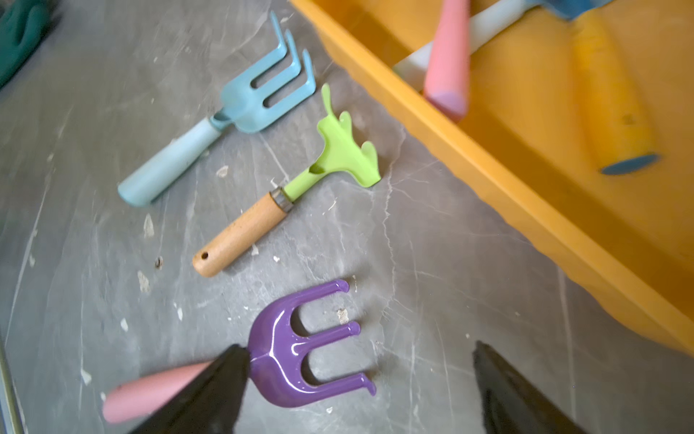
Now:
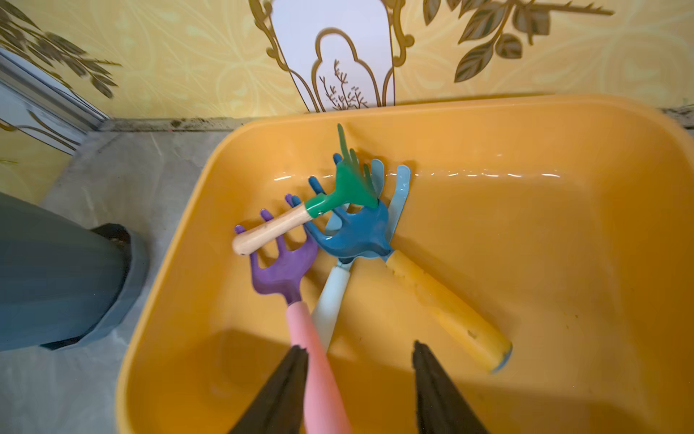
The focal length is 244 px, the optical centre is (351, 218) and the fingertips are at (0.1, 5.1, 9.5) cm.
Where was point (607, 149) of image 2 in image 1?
out of view
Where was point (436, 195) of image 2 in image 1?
out of view
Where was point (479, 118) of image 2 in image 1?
out of view
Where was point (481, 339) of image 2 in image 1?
[635, 128]
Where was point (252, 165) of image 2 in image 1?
out of view
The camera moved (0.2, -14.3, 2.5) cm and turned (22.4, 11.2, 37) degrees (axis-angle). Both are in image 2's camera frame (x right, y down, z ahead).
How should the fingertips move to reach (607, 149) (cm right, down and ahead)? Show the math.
Same point in image 1: out of view, so can't triangulate
Estimated depth ≈ 19.0 cm
Right of the camera ≈ 20.0 cm
Down from the camera ≈ -5.0 cm
Offset = (right, down, depth) - fingertips = (20.0, -5.0, 19.0) - (0.1, 5.1, 9.5) = (19.9, -10.1, 9.5) cm
If I closed now, would that point be between the fingertips? no
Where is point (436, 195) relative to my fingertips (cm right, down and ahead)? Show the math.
Same point in image 1: out of view, so can't triangulate
Estimated depth ≈ 23.7 cm
Right of the camera = (x - centre x) * depth / focal length = (436 - 351) * 23.7 / 244 = 8.3 cm
Down from the camera = (y - centre y) * depth / focal length = (195 - 218) * 23.7 / 244 = -2.2 cm
Offset = (right, down, depth) - fingertips = (8.3, -2.2, 23.7) - (0.1, 5.1, 9.5) = (8.2, -7.3, 14.2) cm
If I closed now, would that point be between the fingertips? no
